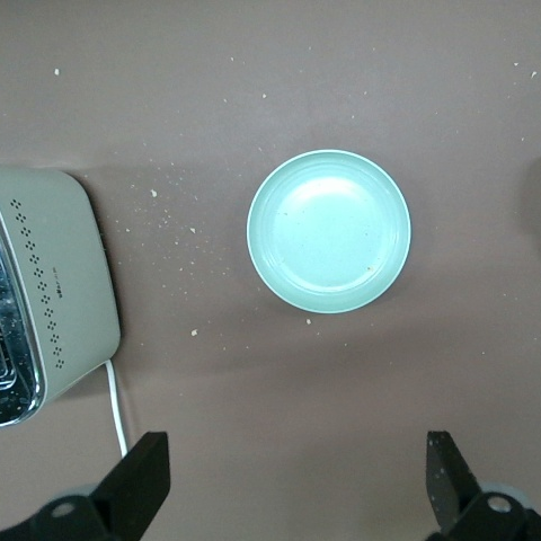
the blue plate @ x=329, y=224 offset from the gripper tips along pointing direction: 0.39 meters
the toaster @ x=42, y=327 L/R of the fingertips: left
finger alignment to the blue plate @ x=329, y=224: 0.01 meters to the right; 0.09 meters up
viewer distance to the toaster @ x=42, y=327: 0.40 meters
